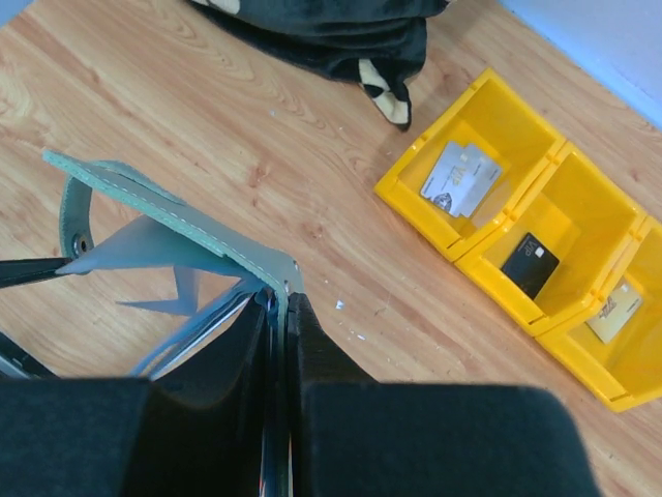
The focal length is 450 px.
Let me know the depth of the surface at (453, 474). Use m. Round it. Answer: 0.03 metres
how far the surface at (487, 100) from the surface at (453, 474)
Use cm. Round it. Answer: 55 centimetres
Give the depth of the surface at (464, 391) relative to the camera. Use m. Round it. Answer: 0.03 metres
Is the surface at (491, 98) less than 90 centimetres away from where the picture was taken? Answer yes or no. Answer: Yes
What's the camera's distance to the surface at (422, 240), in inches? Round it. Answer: 21 inches
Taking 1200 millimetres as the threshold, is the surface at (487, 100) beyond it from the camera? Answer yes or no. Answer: No
